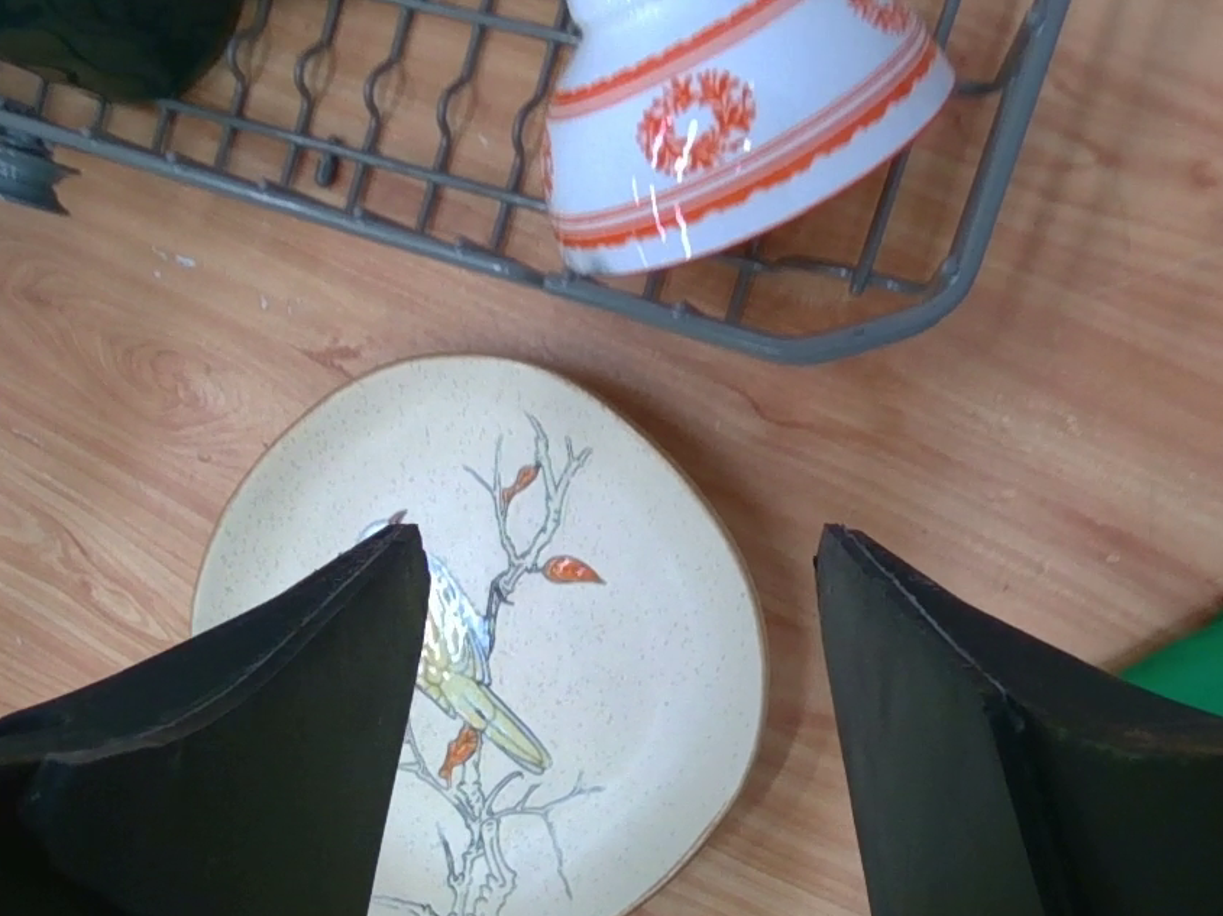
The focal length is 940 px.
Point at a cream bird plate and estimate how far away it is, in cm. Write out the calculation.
Pixel: (591, 686)
Endpoints: (345, 388), (647, 895)
Size in the image = sqrt((647 - 345)^2 + (895 - 388)^2) = 590 px
Real size: about 19.2 cm
Depth = focal length * real size / size in the image = 940 * 19.2 / 590 = 30.6 cm
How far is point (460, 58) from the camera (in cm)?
33.3
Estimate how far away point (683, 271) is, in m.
0.317
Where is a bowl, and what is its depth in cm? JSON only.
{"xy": [757, 75], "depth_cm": 20.5}
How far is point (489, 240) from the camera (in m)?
0.329
